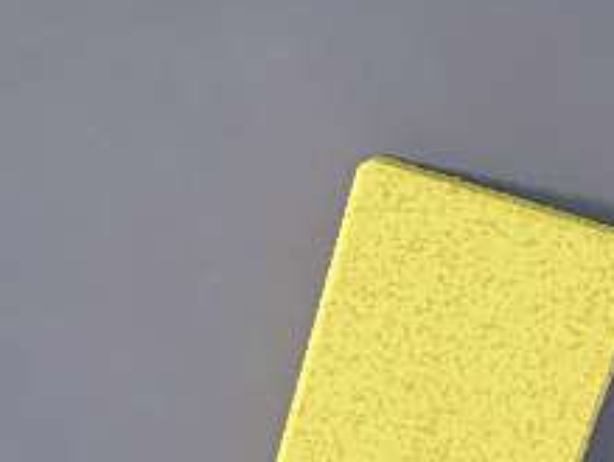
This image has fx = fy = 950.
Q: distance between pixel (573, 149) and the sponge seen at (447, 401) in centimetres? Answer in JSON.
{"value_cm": 7.5}
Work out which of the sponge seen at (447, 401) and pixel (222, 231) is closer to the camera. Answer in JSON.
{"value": "sponge seen at (447, 401)"}
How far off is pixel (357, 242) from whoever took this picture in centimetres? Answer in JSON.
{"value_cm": 22.8}
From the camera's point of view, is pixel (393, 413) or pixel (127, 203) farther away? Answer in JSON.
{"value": "pixel (127, 203)"}
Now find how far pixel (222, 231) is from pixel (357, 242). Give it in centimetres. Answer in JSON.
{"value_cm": 5.3}
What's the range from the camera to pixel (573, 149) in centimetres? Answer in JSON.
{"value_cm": 24.7}
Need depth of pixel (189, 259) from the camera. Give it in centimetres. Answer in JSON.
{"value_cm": 27.1}
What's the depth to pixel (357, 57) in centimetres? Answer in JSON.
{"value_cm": 25.5}
